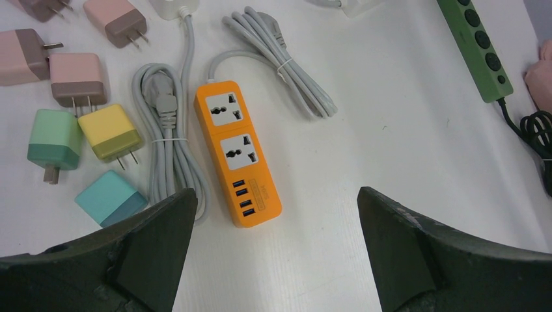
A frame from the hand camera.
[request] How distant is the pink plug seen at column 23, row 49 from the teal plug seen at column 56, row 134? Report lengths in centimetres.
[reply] Estimated: 9.2 centimetres.
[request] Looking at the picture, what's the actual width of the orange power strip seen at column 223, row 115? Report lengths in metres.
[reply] That'd be about 0.051 metres.
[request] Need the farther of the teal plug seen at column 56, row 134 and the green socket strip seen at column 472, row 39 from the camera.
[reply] Farther: the green socket strip
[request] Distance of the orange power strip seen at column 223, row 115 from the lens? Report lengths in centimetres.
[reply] That's 29.9 centimetres.
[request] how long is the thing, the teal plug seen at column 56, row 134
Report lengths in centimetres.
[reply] It measures roughly 6.3 centimetres.
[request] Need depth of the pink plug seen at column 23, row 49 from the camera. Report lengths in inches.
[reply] The pink plug seen at column 23, row 49 sits about 9.9 inches away.
